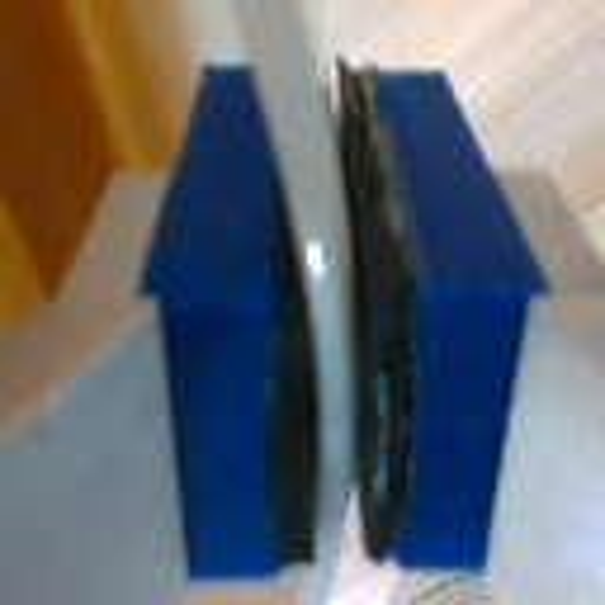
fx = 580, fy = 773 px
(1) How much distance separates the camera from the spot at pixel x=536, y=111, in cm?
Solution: Around 30.7 centimetres.
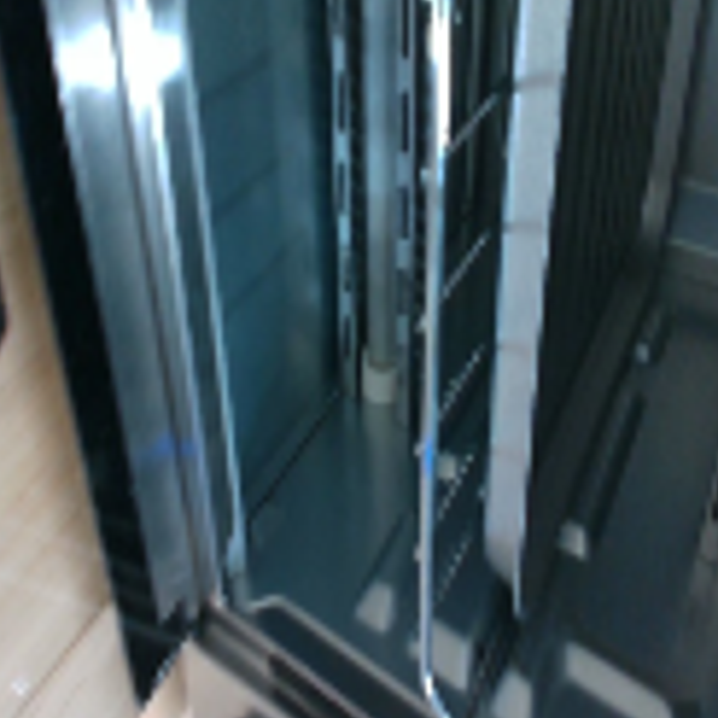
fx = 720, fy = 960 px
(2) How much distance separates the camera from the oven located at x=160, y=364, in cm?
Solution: Around 19.5 centimetres.
